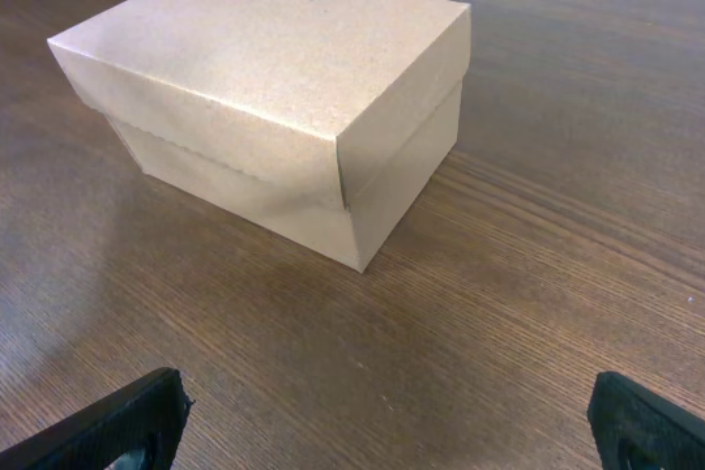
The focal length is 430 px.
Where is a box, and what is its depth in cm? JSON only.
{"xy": [278, 102], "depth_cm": 18.4}
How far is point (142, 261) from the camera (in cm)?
26.4
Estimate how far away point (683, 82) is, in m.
0.352
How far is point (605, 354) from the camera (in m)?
0.212
